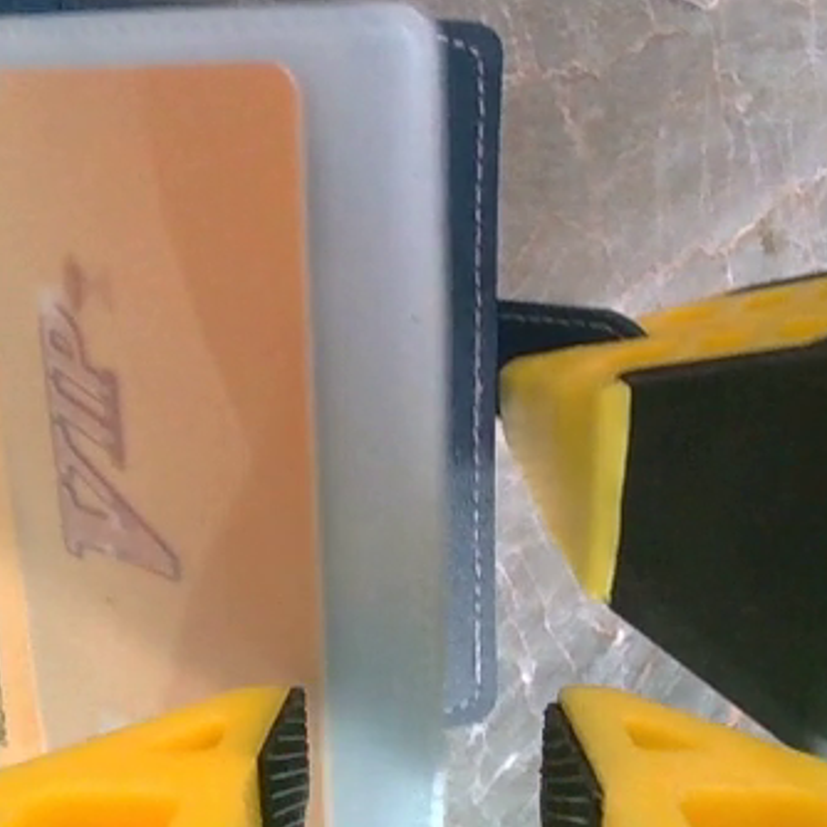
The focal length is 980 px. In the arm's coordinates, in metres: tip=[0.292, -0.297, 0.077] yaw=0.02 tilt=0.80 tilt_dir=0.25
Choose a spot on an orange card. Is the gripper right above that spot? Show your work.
Orange card: pixel (127, 441)
Going straight down, the gripper lands at: (397, 712)
Error right in the image ≈ -0.011 m
Error up in the image ≈ 0.024 m
Image right, in the arm's axes = (cos(yaw), sin(yaw)) = (cos(0.02), sin(0.02)) = (1.000, 0.020)
Image up, in the arm's axes = (-sin(yaw), cos(yaw)) = (-0.020, 1.000)
Move = error right * image right + error up * image up = -0.011 * (1.000, 0.020) + 0.024 * (-0.020, 1.000) = (-0.011, 0.024) m
Target = tip + move = (0.292, -0.297) + (-0.011, 0.024) = (0.281, -0.273) m
Distance to move = sqrt((-0.011)^2 + 0.024^2) = 0.026 m
Lined up (within 0.02 m)? 0.026 >= 0.02, so no
